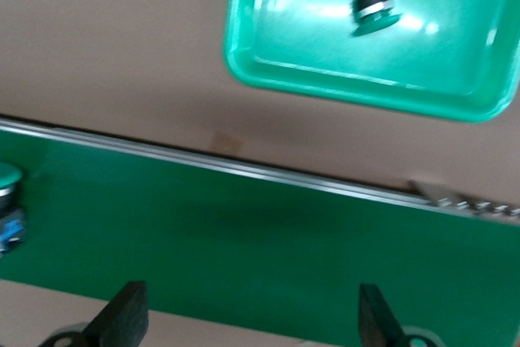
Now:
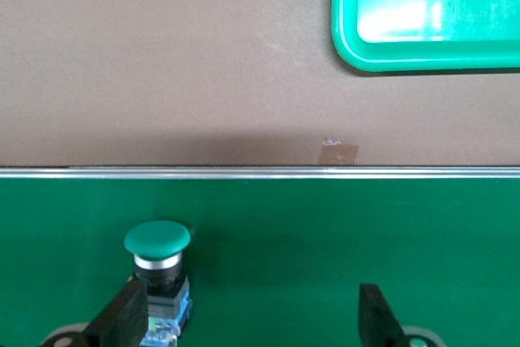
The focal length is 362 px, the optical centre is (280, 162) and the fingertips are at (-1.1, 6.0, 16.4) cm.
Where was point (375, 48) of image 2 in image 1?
[258, 67]
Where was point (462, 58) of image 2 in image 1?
[328, 88]
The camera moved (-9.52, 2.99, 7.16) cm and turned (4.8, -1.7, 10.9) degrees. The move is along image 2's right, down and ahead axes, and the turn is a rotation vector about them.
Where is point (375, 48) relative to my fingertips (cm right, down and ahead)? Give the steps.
In image 1: (258, 67)
Lens distortion: small
Without the rotation = (258, 67) rotated by (-4.8, 1.7, -10.9) degrees = (255, 103)
Disparity in x = 255 - 375 = -120 px
Pixels from centre = 255 - 280 = -25 px
Depth = (focal length * move right - pixels from centre * move ahead) / disparity = (362 * (-9.52) - (-25) * 7.16) / (-120) = (-3446.24 - (-179)) / (-120) = -3267.24 / (-120) = 27.2 cm
Right of the camera = (x - centre x) * depth / focal length = (375 - 280) * 27.2 / 362 = 7.1 cm
Down from the camera = (y - centre y) * depth / focal length = (48 - 162) * 27.2 / 362 = -8.6 cm
Offset = (right, down, depth) - fingertips = (7.1, -8.6, 27.2) - (-1.1, 6.0, 16.4) = (8.2, -14.6, 10.8) cm
Between the fingers? no
